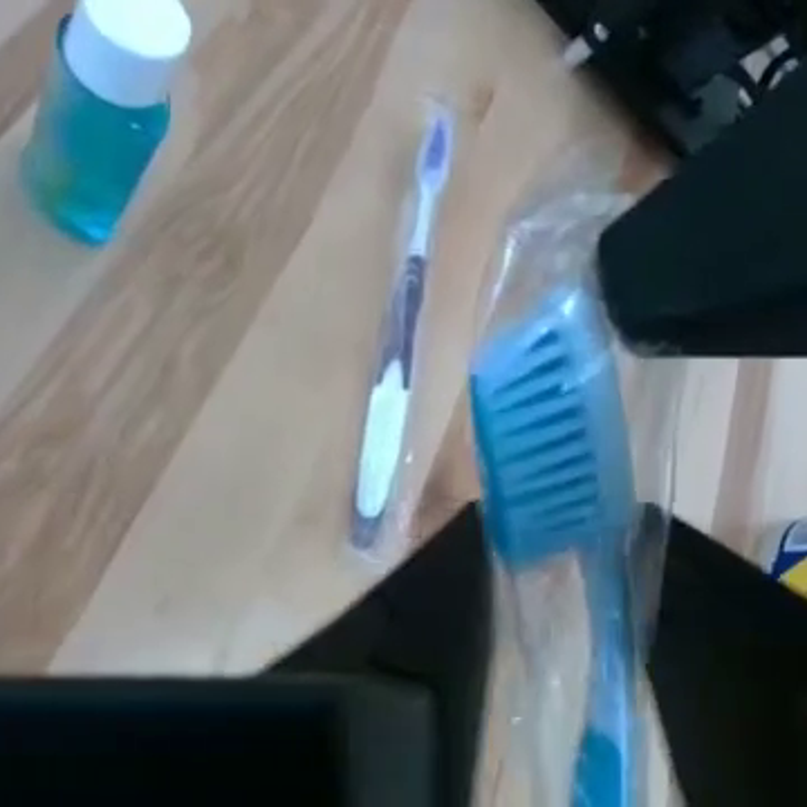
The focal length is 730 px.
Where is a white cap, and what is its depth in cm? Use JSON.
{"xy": [117, 54], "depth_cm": 16.1}
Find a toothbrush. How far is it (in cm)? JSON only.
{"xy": [386, 415], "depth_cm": 27.8}
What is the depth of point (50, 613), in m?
0.20
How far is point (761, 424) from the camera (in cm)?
45.6
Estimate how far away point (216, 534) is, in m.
0.23
